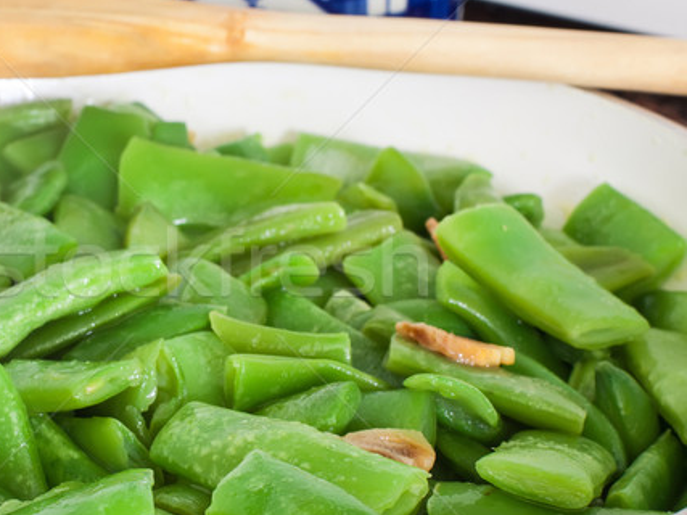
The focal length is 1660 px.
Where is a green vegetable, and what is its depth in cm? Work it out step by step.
Position in the image: (287, 441)
Opposite edges: (161, 432), (425, 486)
Size in pixels = √((425 − 161)² + (486 − 432)²) = 269 px
Real size ≈ 4.8 cm
Distance = focal length × real size / size in pixels = 1660 × 4.8 / 269 = 29.6 cm
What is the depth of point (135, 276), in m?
0.339
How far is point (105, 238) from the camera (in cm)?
38.1
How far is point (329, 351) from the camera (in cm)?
32.7
